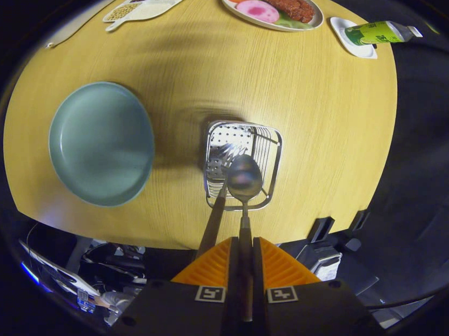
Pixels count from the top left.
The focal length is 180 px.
What's the depth of the spot at <355, 71> in this frame?
[A] 0.354m [B] 0.529m [C] 0.236m
[C]
At what distance from the camera does the pale green plate @ <101, 144> appear?
[A] 0.225m [B] 0.400m
[A]
Figure out whether the spot at <264, 283> or the round wooden table @ <310, 100> is nearer the camera.
[A] the round wooden table @ <310, 100> [B] the spot at <264, 283>
[B]
how far between the pale green plate @ <101, 144> and the spot at <229, 260>
[A] 2.597m [B] 0.557m [C] 0.258m [D] 1.203m
[C]
is the spot at <229, 260> further away than 0.05m from cam
[A] Yes [B] No
[A]
How far is the spot at <327, 94> from me, looking through this camera?
[A] 0.131m [B] 0.252m [C] 0.068m
[B]
Depth reading at the spot at <279, 272>?
[A] 0.051m [B] 0.081m
[B]
Which has the lower depth value, the spot at <203, 186> or the spot at <278, 264>?
[A] the spot at <203, 186> [B] the spot at <278, 264>
[B]
